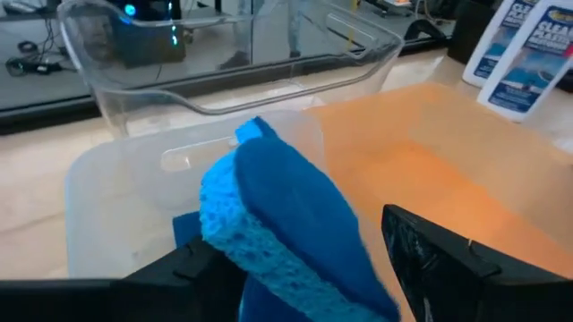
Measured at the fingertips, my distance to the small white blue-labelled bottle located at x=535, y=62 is 40.2 centimetres.
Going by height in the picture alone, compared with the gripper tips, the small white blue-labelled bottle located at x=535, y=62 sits higher.
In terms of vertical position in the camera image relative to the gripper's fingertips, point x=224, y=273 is further down.
